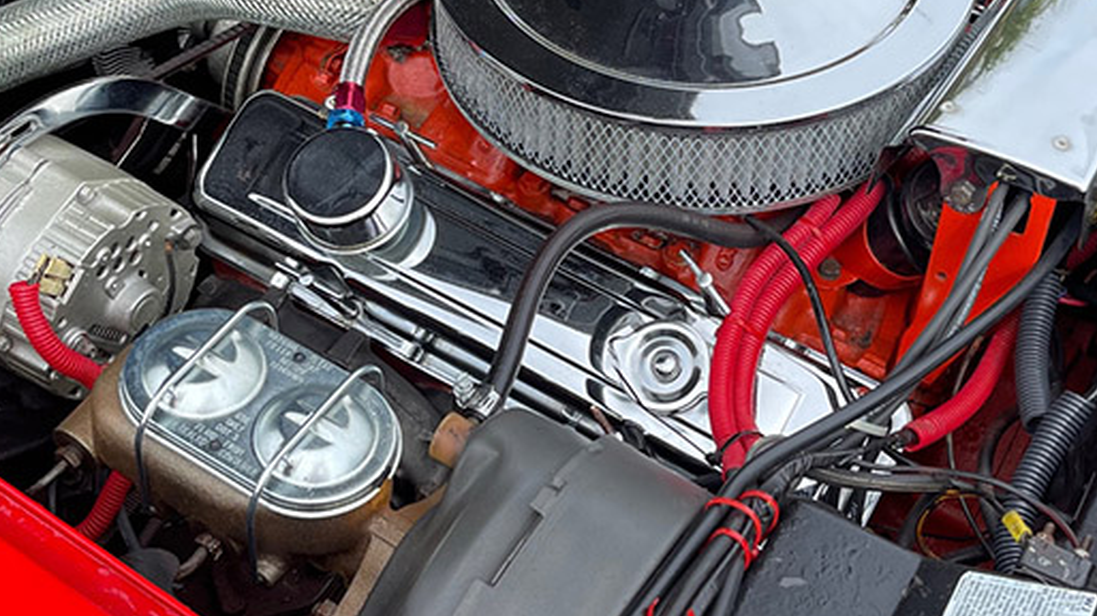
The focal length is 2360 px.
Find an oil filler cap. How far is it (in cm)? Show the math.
Position in the image: (347, 189)
Edge pixels: (302, 148), (396, 232)
Span in the image = √((396 − 302)² + (232 − 148)²) = 126 px
Actual span ≈ 7.9 cm
Distance = focal length × actual span ÷ span in the image = 2360 × 7.9 ÷ 126 = 148.0 cm
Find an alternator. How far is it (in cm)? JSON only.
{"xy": [50, 244], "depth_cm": 145.0}
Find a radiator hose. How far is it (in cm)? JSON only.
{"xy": [13, 60], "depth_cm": 149.3}
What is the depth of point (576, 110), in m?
1.409
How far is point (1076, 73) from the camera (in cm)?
147.2
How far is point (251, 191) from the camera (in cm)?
154.9
